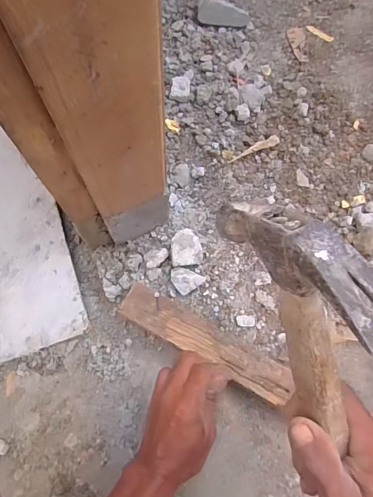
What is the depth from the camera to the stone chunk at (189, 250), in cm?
57.8
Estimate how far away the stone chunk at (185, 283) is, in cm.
57.0
